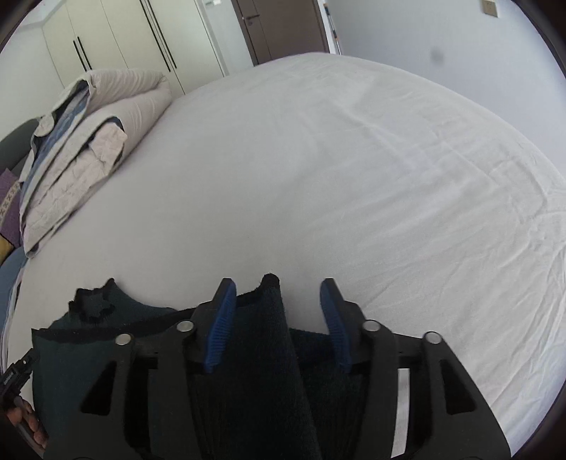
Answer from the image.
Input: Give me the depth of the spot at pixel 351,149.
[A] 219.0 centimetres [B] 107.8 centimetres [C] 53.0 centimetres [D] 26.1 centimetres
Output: D
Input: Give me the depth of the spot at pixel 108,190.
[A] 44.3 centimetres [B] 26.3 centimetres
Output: A
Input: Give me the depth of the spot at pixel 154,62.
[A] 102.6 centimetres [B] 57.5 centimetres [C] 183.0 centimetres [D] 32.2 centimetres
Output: C
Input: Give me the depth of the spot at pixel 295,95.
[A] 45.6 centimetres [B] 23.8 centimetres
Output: A
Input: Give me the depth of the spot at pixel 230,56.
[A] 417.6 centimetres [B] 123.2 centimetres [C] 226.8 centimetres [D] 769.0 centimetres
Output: C
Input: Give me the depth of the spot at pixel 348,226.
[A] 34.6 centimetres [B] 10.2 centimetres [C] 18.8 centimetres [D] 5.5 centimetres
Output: C
